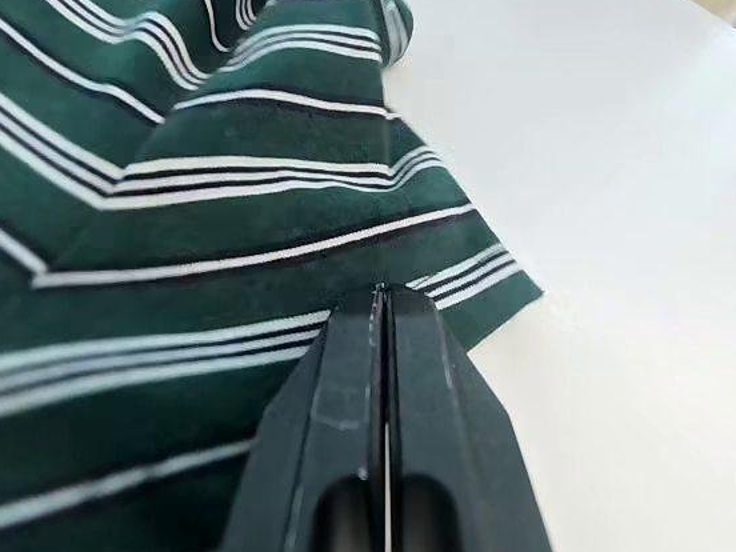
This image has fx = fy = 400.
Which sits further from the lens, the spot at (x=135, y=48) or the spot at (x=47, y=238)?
spot at (x=135, y=48)
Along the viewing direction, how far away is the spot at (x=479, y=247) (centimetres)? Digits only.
11
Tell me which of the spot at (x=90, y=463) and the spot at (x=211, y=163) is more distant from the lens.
spot at (x=211, y=163)
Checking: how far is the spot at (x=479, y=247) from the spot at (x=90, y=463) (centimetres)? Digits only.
9
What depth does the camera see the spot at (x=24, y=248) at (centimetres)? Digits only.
8
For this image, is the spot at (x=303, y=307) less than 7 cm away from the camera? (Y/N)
N
